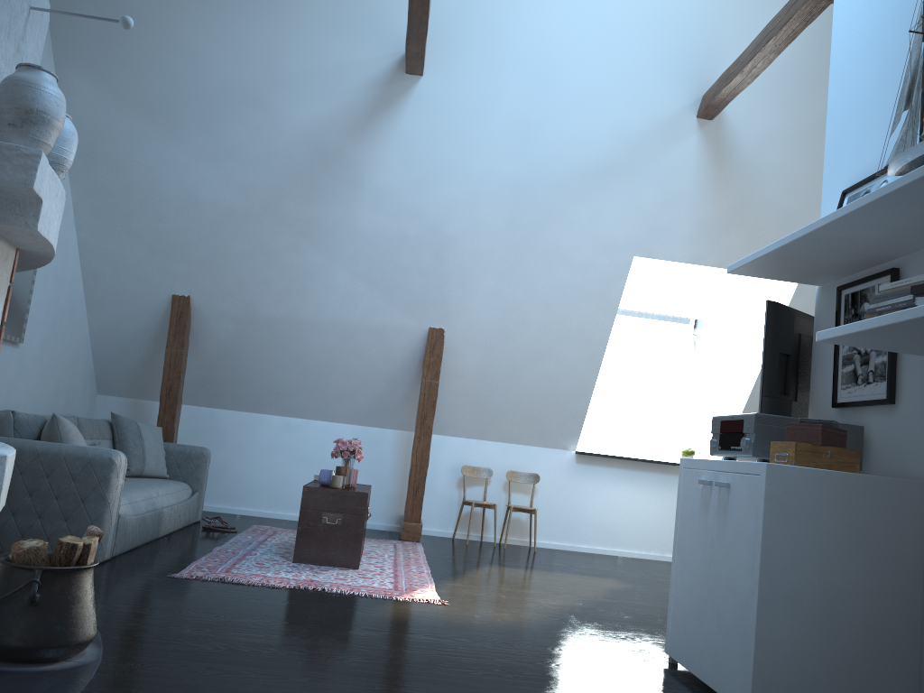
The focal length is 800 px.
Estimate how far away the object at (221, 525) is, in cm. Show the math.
Endpoints: (202, 526), (236, 529)
True size: about 26.8 cm
Apparent size = sqrt((236 - 202)^2 + (529 - 526)^2) = 34 px
Depth = focal length * true size / apparent size = 800 * 26.8 / 34 = 630.6 cm
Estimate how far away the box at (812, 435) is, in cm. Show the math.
Endpoints: (786, 430), (846, 437)
True size: about 23.5 cm
Apparent size = sqrt((846 - 786)^2 + (437 - 430)^2) = 60 px
Depth = focal length * true size / apparent size = 800 * 23.5 / 60 = 313.3 cm
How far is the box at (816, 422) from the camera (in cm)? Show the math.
Endpoints: (798, 419), (839, 425)
True size: about 16.1 cm
Apparent size = sqrt((839 - 798)^2 + (425 - 419)^2) = 41 px
Depth = focal length * true size / apparent size = 800 * 16.1 / 41 = 314.1 cm
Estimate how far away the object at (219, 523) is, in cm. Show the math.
Endpoints: (203, 526), (236, 528)
True size: about 26.4 cm
Apparent size = sqrt((236 - 203)^2 + (528 - 526)^2) = 33 px
Depth = focal length * true size / apparent size = 800 * 26.4 / 33 = 640.0 cm
